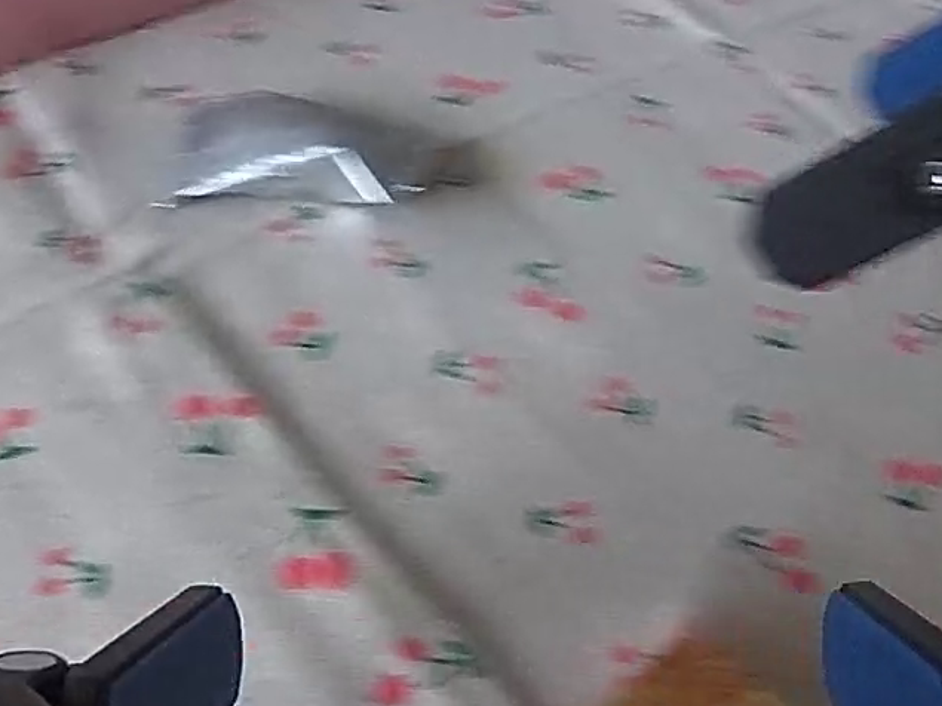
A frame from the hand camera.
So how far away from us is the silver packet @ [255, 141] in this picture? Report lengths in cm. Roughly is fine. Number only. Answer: 25
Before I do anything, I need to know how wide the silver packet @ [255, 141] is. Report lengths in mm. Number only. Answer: 25
